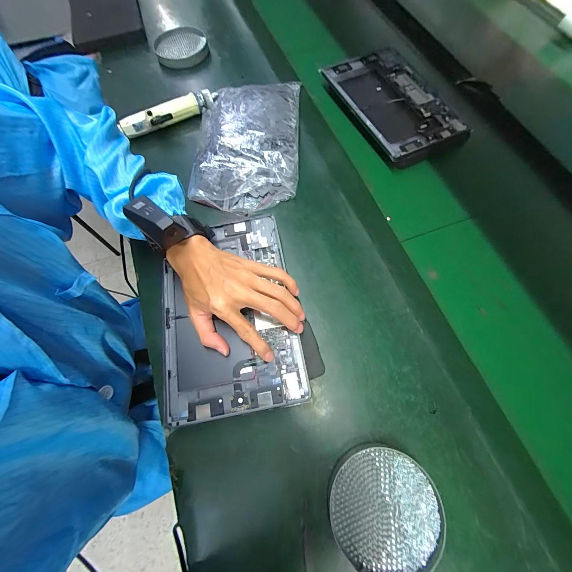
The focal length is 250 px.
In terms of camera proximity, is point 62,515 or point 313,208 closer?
point 62,515

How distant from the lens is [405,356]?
1.045 feet

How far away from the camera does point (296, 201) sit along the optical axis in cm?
40.9

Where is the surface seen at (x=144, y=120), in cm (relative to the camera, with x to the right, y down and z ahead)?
(-25.1, -29.3, 43.7)

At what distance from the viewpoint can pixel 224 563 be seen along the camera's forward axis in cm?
26.6

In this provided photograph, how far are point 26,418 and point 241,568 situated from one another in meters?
0.263

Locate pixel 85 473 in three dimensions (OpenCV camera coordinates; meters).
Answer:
(-0.210, 0.197, 0.258)

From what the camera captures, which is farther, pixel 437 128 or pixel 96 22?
pixel 96 22

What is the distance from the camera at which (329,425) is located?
0.967ft

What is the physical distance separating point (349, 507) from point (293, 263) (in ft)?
0.968

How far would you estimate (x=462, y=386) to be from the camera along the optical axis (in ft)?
1.000

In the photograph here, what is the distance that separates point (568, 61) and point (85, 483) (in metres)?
1.232

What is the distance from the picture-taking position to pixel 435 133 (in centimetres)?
43.7

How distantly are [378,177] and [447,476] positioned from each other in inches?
17.12

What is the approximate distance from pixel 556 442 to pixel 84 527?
1.659 feet

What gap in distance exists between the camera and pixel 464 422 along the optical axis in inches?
11.46

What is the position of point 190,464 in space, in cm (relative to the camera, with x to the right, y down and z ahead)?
(-11.1, 20.7, 28.6)

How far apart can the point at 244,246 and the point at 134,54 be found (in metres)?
0.548

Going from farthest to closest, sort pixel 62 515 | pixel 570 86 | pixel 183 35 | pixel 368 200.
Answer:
pixel 570 86, pixel 183 35, pixel 368 200, pixel 62 515

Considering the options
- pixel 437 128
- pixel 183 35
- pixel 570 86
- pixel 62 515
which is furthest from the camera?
pixel 570 86

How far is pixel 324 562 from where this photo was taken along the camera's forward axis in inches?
10.07

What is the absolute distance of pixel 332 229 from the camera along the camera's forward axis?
38.6 centimetres

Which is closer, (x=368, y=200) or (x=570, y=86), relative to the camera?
(x=368, y=200)
